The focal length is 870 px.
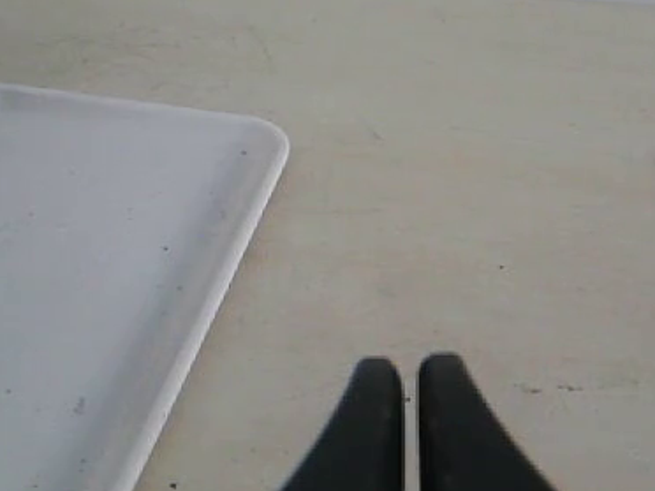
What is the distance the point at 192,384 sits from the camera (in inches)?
13.69

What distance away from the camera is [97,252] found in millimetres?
405

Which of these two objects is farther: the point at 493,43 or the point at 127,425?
the point at 493,43

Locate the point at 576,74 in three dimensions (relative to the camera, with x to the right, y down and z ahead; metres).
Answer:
(0.166, -0.114, 0.560)

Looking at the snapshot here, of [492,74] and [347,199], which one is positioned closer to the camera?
[347,199]

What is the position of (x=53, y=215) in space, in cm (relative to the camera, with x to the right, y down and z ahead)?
(-12.8, -1.5, 42.6)

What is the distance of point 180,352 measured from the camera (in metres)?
0.351

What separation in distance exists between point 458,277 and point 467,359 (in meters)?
0.053

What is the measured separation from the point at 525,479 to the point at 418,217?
0.352m

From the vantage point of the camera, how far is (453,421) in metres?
0.096

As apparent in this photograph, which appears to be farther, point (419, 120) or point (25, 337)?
point (419, 120)

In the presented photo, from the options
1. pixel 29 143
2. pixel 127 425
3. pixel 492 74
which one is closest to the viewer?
pixel 127 425

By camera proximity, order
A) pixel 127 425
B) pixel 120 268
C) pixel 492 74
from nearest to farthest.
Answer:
pixel 127 425 < pixel 120 268 < pixel 492 74

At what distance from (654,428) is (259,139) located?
0.256 metres

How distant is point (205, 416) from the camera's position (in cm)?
33.5

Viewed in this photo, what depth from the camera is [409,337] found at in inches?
14.51

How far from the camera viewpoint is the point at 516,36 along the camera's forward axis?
1.987ft

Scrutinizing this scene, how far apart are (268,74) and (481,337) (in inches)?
9.86

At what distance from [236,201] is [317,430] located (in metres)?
0.147

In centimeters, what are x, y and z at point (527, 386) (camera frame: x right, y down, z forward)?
(8.0, 5.7, 34.8)

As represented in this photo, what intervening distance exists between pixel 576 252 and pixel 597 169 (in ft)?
0.261

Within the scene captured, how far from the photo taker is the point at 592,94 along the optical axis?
0.541 m

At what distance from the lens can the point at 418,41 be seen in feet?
1.941
